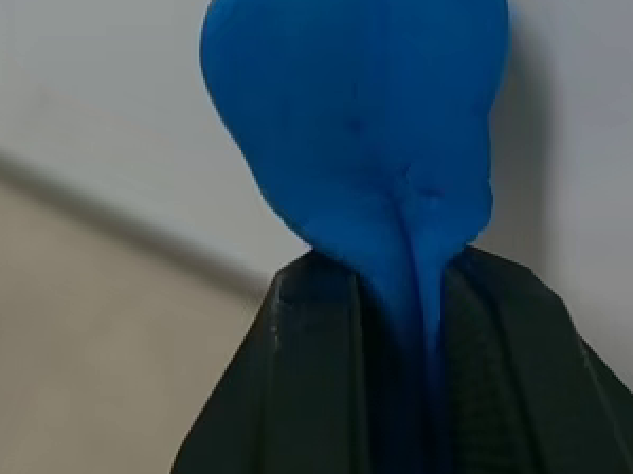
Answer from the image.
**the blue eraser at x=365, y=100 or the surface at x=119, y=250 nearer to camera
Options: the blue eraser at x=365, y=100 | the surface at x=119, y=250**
the blue eraser at x=365, y=100

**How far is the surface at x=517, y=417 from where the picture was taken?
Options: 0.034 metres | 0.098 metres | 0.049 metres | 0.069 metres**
0.069 metres

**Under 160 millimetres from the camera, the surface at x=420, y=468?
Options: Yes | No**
Yes

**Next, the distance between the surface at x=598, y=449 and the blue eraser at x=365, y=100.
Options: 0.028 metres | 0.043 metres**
0.043 metres

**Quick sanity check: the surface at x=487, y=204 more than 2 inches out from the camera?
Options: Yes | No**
Yes

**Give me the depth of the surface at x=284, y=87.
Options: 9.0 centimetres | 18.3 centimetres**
9.0 centimetres

